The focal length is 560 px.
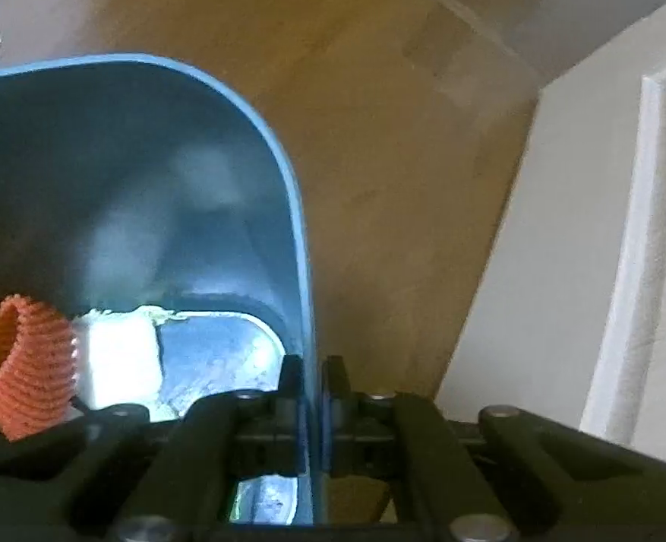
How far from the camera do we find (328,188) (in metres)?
0.62

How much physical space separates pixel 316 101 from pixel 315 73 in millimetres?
39

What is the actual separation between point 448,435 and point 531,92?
835 millimetres

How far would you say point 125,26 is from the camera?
1.854 feet

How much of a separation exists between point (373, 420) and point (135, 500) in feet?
0.18

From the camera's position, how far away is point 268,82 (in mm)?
625

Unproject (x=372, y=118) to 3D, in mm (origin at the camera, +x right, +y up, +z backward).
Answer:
(47, 180, -673)

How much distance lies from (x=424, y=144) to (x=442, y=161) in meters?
0.03

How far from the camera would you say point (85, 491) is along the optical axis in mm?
66

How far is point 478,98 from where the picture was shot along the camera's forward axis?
0.76 m

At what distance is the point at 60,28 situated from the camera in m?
0.53

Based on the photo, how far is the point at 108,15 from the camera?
22.00 inches

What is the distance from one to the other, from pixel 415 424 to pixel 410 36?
73.4cm

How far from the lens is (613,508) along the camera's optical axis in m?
0.06

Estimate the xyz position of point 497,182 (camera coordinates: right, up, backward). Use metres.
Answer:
(0.214, 0.113, -0.734)

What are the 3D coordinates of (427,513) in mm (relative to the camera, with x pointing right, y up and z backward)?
(11, -29, -65)

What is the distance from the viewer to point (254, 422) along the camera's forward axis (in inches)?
4.08
